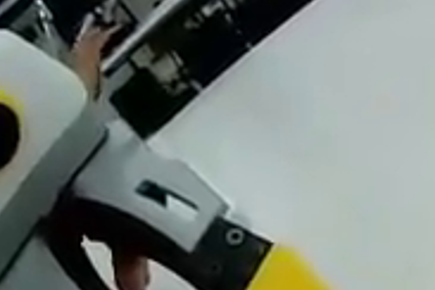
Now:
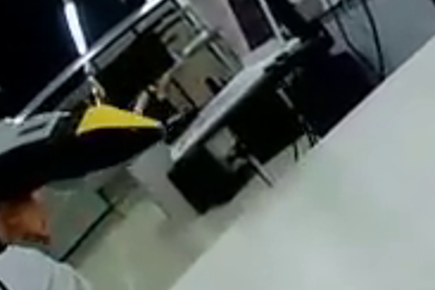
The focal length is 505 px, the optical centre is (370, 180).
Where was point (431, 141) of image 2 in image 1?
[363, 49]
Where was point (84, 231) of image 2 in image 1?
hidden
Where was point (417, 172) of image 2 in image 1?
[345, 78]
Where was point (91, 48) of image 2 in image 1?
out of view
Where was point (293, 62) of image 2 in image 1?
out of view
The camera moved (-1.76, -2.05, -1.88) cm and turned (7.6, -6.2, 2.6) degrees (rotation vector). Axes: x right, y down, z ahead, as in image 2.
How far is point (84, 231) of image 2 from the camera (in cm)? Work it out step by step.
In image 1: hidden, so can't triangulate
Depth ≈ 448.7 cm
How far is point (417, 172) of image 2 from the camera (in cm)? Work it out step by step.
In image 1: (345, 78)
Lens distortion: small
Corrected for the turn = (345, 78) rotated by (-7.6, 6.2, -2.6) degrees = (397, 146)
Disparity in y = 146 - 172 = -26 px
Pixels from centre = 146 - 180 = -34 px
Depth = (focal length * move down - pixels from centre * move ahead) / disparity = (505 * (-2.05) - (-34) * (-1.88)) / (-26) = (-1035.25 - 63.92) / (-26) = -1099.17 / (-26) = 42.3 cm
